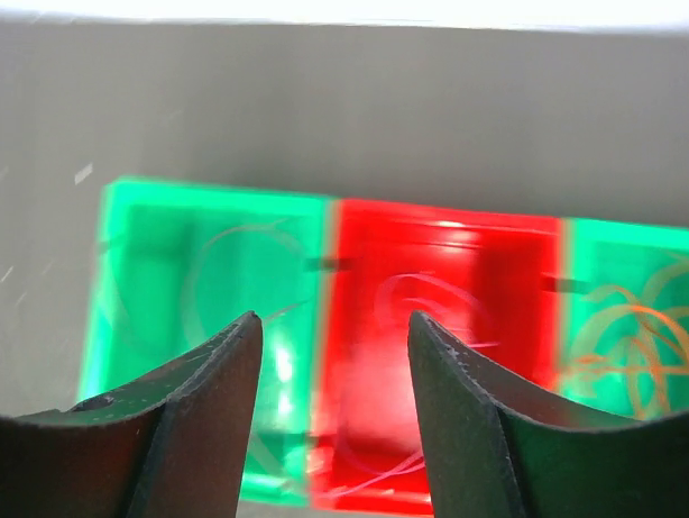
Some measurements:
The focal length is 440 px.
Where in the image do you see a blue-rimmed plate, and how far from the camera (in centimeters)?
The camera can't see the blue-rimmed plate from here.

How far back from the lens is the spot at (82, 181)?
Roughly 31.5 centimeters.

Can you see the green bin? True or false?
True.

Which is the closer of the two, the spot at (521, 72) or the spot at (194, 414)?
The spot at (194, 414), by the look of it.

